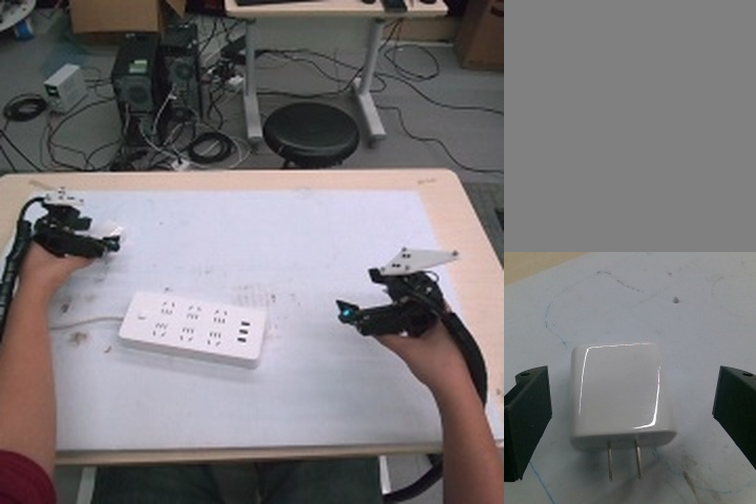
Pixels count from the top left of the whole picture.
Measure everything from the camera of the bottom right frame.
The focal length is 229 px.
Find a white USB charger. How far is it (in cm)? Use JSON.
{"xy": [620, 394], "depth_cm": 10.4}
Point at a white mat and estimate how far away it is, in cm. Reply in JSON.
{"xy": [716, 310], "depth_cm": 17.1}
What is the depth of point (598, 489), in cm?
10.8
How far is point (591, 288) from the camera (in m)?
0.18
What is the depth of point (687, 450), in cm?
11.8
